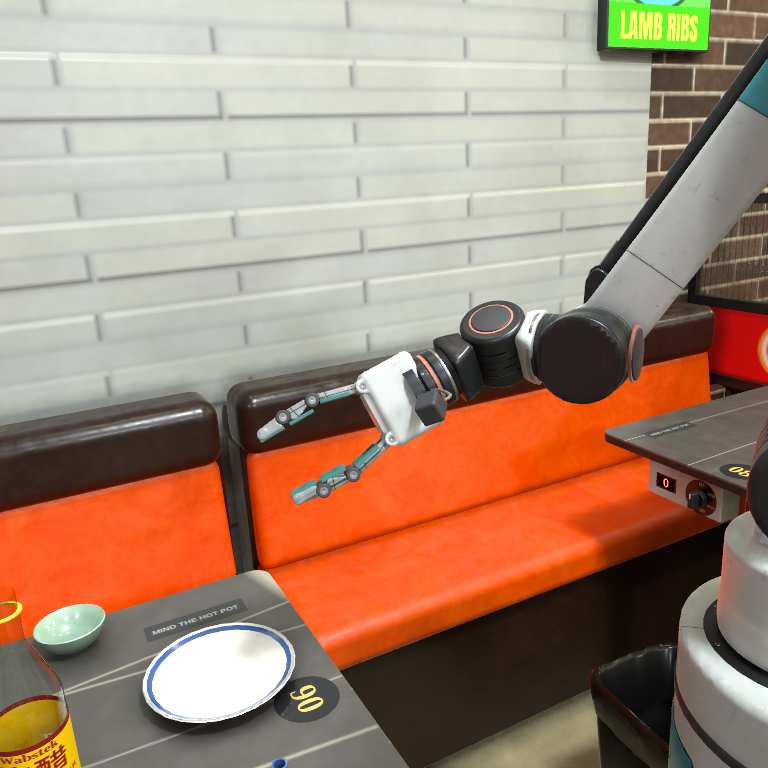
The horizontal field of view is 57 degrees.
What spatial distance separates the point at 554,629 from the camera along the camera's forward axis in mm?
1693

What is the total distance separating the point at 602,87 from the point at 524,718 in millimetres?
1651

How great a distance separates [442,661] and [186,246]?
1.054 m

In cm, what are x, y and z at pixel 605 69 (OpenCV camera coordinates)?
(60.2, -85.5, 193.9)

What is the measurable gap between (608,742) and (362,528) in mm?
680

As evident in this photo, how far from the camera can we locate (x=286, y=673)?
31.33 inches

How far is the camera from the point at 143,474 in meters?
1.450

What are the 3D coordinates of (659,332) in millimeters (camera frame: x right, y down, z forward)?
(792, -148, 2050)

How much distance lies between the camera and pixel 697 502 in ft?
4.301

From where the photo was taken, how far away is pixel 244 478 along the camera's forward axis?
159.3cm

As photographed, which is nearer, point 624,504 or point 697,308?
point 624,504

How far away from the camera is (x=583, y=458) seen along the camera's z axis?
199.9 cm

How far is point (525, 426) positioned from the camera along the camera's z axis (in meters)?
1.900

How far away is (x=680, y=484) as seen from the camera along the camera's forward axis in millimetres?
1360

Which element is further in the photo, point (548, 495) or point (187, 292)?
point (548, 495)

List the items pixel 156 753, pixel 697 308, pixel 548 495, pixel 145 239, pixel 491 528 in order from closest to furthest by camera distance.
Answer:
pixel 156 753 → pixel 145 239 → pixel 491 528 → pixel 548 495 → pixel 697 308

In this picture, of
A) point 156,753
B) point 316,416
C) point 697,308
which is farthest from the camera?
point 697,308

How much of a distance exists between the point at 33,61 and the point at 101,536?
919 millimetres

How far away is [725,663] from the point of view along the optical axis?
26.34 inches

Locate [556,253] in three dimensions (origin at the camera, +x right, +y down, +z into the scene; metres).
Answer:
(0.484, -0.366, 2.002)

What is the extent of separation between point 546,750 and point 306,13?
173.8cm

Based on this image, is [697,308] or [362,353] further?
[697,308]

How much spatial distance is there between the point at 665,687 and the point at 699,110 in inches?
64.30
